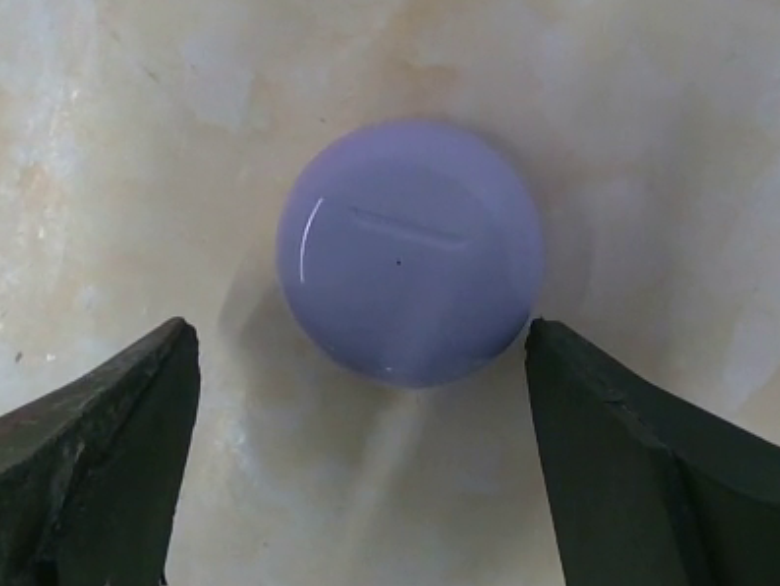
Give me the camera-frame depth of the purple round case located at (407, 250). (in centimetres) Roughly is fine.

Around 14 centimetres.

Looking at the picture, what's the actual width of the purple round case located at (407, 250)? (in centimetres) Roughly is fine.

Around 5 centimetres across.

